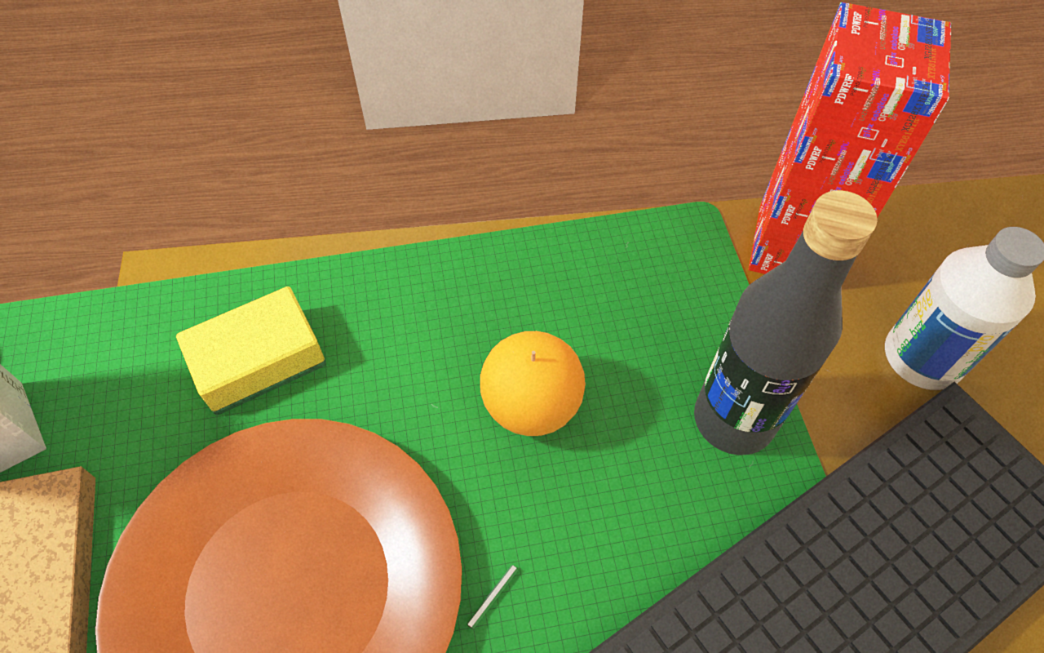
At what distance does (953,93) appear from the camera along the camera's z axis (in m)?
1.874

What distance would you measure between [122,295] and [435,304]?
0.248m

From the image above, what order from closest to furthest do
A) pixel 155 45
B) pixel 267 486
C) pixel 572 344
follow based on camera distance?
pixel 267 486 < pixel 572 344 < pixel 155 45

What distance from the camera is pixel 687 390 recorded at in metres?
0.600

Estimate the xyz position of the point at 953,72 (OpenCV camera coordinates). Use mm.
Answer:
(1018, -599, 1910)

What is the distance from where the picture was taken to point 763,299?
1.477 ft

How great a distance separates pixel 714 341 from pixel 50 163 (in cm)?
166.4

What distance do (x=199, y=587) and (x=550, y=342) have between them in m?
0.277

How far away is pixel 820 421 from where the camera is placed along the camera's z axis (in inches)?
23.21

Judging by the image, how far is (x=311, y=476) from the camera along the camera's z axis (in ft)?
1.826

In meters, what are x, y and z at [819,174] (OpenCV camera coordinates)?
(0.202, -0.103, 0.551)

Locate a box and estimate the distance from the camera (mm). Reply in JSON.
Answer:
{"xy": [855, 120], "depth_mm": 506}

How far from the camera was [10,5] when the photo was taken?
2.021 m

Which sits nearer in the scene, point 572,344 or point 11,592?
point 11,592

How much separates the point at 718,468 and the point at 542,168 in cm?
126.4

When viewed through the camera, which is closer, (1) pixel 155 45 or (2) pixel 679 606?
(2) pixel 679 606

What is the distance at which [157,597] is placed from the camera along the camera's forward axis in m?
0.513

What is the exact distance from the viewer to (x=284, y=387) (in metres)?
0.600
